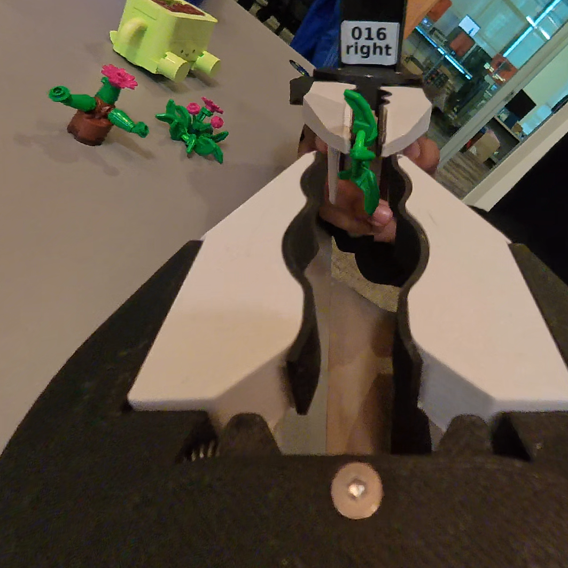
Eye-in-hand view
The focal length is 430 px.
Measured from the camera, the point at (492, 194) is 276.7 cm away.
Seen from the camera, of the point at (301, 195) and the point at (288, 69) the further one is the point at (288, 69).
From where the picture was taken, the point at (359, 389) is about 23.1 cm away.
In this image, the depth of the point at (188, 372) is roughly 7.5 cm.
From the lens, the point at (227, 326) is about 8.1 cm away.
